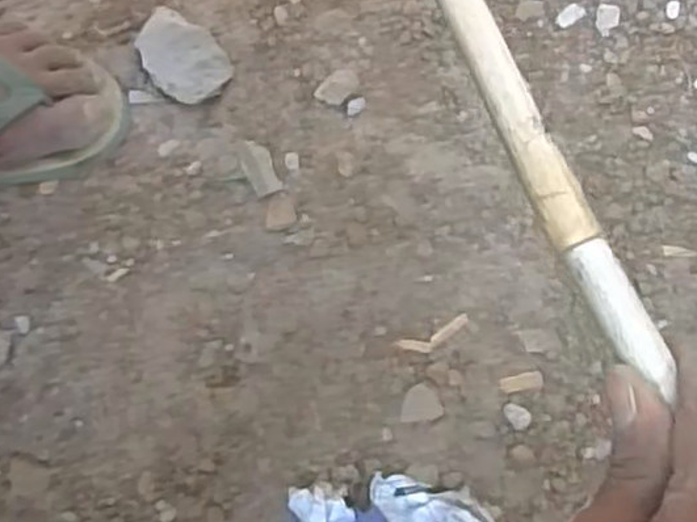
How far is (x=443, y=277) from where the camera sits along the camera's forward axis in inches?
23.41

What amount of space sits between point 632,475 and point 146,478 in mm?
390

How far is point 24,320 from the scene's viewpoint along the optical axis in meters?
0.59

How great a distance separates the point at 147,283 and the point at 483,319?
231 millimetres

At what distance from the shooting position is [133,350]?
0.59m

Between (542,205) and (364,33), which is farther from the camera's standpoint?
(364,33)

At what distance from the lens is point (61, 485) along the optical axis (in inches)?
22.84

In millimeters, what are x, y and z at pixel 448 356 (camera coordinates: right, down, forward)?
(67, 63, 587)

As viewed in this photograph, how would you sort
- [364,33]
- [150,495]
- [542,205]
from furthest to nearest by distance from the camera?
[364,33] → [150,495] → [542,205]

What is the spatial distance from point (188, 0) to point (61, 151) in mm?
151

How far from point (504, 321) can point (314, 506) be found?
173 millimetres

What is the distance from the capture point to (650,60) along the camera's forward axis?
611 millimetres

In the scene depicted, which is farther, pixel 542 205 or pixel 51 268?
pixel 51 268

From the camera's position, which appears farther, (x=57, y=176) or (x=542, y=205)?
(x=57, y=176)

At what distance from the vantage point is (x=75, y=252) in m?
0.60

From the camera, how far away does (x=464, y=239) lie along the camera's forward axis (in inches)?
23.41

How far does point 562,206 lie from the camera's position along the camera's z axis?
27.9 centimetres

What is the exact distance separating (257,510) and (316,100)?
28.2 centimetres

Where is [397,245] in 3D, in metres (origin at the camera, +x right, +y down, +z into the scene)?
(0.034, -0.011, 0.595)

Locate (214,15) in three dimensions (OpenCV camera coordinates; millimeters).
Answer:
(-101, -186, 640)

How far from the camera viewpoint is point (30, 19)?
0.65 metres

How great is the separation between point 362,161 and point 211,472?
229mm

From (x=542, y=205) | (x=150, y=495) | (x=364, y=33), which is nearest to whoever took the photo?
(x=542, y=205)
